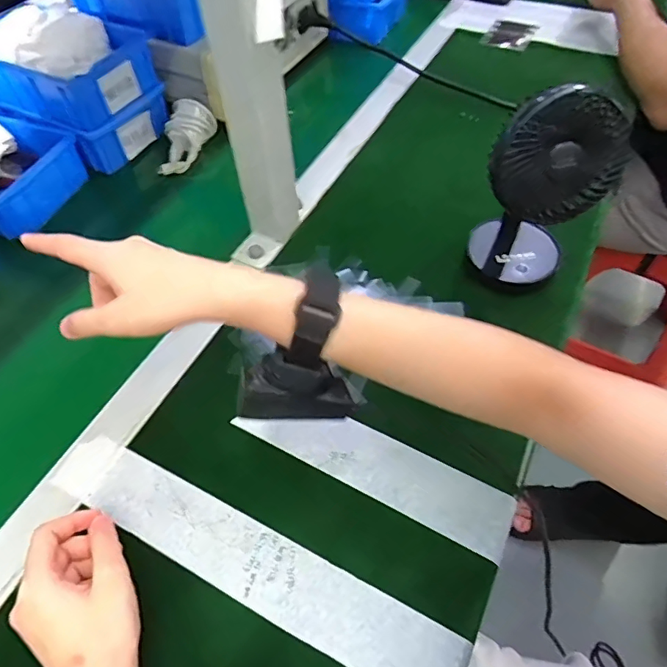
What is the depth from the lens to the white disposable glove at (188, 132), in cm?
65.1
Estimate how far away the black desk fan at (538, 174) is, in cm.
43.9
